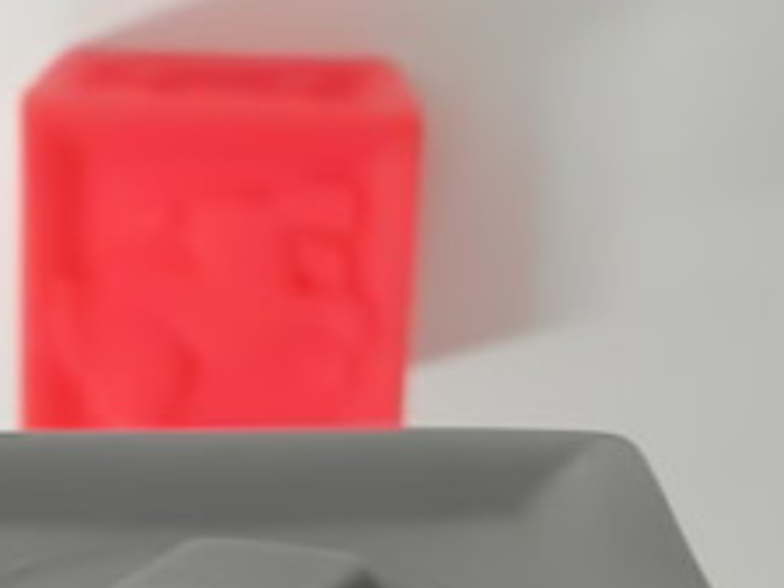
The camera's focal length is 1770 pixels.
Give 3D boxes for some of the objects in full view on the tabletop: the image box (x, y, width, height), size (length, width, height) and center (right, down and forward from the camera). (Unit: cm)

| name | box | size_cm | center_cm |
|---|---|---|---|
| red block | [24, 49, 396, 378] | [5.2, 4.7, 5.3] | [-2.5, -1.0, 26.6] |

